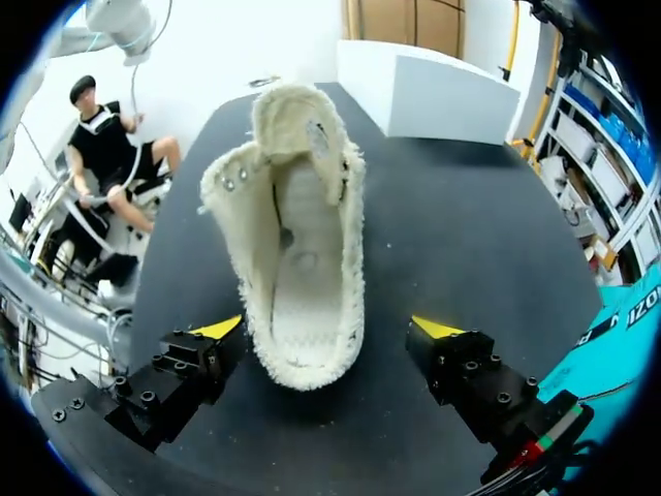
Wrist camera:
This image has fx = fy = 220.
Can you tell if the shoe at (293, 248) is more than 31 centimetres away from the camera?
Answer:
no
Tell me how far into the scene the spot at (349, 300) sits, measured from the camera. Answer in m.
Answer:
approx. 0.126 metres
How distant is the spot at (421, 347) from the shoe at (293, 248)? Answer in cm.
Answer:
approx. 13.1 centimetres
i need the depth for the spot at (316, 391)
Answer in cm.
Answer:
approx. 13.5 centimetres
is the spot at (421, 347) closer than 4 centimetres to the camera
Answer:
no
